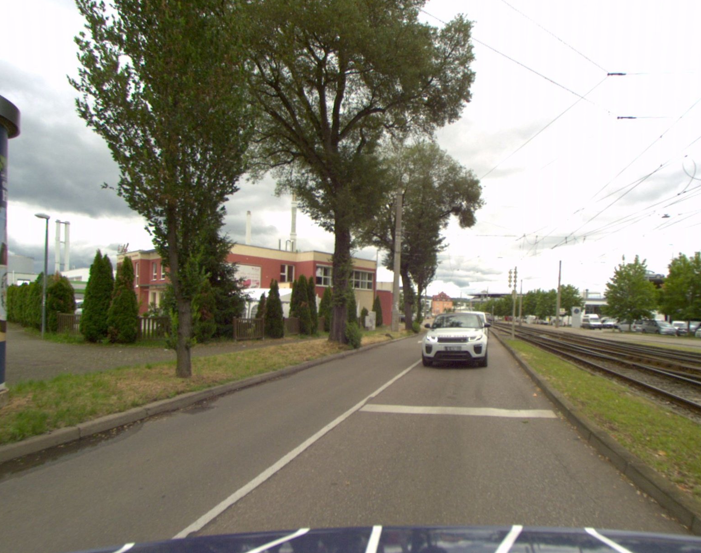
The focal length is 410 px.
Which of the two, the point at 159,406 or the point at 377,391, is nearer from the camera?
the point at 159,406

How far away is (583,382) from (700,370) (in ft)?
21.9

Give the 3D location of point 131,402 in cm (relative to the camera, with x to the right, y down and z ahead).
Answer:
(-357, 210, 690)

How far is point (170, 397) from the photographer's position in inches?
291

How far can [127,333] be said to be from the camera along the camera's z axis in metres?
15.8

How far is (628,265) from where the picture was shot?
164 feet

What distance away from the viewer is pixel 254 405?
7828mm

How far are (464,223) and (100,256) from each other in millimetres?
27200

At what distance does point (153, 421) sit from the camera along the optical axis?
259 inches

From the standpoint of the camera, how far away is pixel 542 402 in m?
7.13

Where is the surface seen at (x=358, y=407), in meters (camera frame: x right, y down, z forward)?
(0.19, 2.40, 7.38)

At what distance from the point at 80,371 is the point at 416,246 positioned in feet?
82.0

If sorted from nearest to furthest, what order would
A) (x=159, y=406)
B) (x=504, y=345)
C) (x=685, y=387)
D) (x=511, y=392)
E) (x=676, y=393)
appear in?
(x=159, y=406), (x=511, y=392), (x=676, y=393), (x=685, y=387), (x=504, y=345)

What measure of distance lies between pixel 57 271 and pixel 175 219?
1299 centimetres

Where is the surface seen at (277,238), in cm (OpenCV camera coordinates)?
(-737, -383, 4472)

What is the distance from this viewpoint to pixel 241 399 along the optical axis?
8436mm

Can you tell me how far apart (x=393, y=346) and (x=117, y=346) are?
12022 mm

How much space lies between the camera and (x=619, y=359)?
627 inches

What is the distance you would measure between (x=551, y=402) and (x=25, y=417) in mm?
8008

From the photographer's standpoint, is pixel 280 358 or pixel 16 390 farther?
pixel 280 358

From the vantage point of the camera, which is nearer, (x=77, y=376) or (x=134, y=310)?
(x=77, y=376)

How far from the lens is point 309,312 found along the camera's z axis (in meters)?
23.6

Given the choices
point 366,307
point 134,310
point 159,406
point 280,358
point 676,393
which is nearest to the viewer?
point 159,406
